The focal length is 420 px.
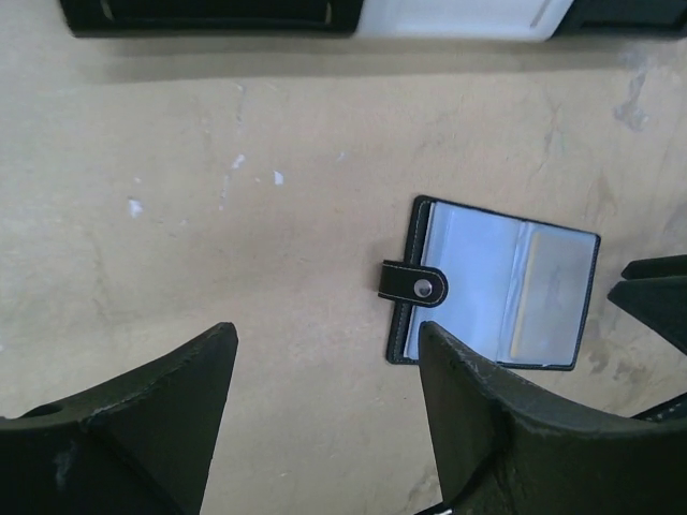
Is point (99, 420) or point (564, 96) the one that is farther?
point (564, 96)

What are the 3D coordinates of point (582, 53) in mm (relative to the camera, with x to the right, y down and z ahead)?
(161, -144, 285)

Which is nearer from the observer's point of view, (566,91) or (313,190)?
(313,190)

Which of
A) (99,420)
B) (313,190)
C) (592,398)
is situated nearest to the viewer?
(99,420)

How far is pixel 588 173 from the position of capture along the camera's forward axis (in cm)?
30.0

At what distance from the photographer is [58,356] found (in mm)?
193

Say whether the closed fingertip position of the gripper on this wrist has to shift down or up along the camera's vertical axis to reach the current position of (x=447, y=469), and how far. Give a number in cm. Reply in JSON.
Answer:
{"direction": "down", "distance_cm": 2.9}

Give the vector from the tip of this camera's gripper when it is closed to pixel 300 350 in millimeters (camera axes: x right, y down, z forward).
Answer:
(-19, 25, 88)

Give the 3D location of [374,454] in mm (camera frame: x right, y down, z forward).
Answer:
(16, 122, 262)

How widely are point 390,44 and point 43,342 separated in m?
0.234

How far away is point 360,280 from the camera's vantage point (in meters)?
0.244

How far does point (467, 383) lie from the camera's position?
0.296 feet

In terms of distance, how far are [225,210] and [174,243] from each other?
0.030m

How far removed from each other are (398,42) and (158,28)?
130 mm

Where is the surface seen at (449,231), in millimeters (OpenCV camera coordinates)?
(60, -18, 251)

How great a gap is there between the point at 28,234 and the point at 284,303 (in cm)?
12.2

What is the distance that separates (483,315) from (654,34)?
0.695 ft

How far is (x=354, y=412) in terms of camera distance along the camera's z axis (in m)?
0.253

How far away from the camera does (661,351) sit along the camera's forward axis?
35.3cm

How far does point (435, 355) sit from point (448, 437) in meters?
0.023

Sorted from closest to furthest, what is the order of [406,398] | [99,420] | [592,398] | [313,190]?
[99,420], [313,190], [406,398], [592,398]

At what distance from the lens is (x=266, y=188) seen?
219mm

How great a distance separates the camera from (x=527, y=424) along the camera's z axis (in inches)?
2.45

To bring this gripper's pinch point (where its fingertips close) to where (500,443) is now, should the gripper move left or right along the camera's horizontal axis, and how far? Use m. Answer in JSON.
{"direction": "right", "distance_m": 0.034}

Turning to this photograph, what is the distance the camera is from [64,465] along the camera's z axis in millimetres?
56

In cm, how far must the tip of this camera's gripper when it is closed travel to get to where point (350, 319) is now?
9.8

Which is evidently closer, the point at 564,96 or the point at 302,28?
the point at 302,28
